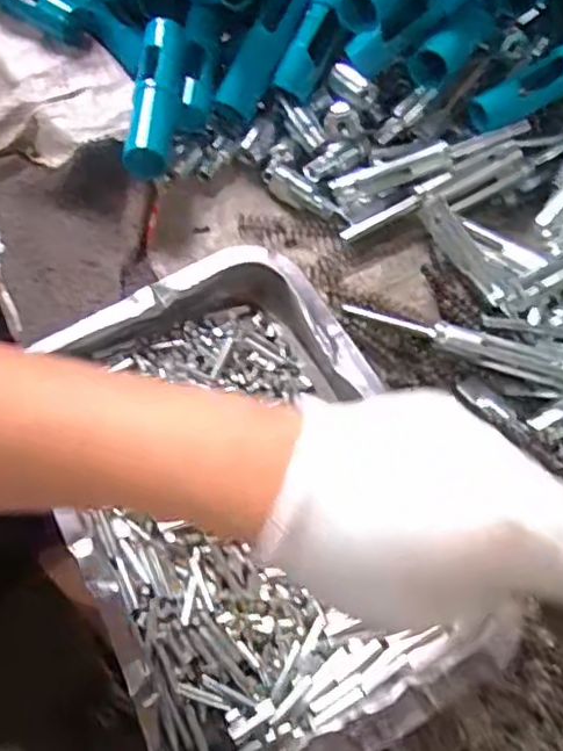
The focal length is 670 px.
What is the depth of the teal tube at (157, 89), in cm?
45.6
